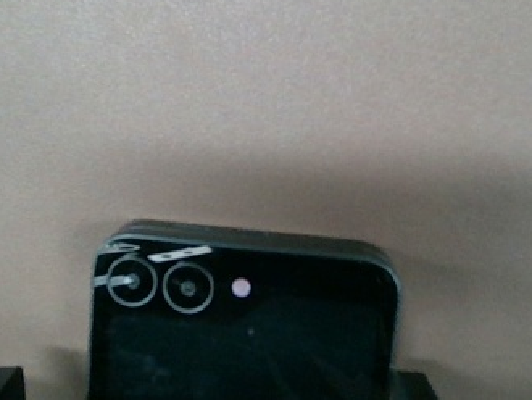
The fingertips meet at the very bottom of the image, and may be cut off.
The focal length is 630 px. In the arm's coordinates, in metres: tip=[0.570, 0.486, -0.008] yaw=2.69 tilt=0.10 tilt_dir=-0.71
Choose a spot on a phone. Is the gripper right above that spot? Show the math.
Phone: pixel (242, 342)
Where the gripper would land: (214, 386)
Gap right in the image ≈ 0.009 m
Gap up in the image ≈ 0.020 m
Image right, in the arm's axes = (cos(yaw), sin(yaw)) = (cos(2.69), sin(2.69)) = (-0.900, 0.436)
Image up, in the arm's axes = (-sin(yaw), cos(yaw)) = (-0.436, -0.900)
Move = gap right × image right + gap up × image up = 0.009 × (-0.900, 0.436) + 0.020 × (-0.436, -0.900) = (-0.017, -0.014) m
New position = tip + move = (0.570, 0.486) + (-0.017, -0.014) = (0.553, 0.472) m
Distance to move = √((-0.017)² + (-0.014)²) = 0.022 m
Lined up (within 0.02 m)? 0.022 ≥ 0.02, so no
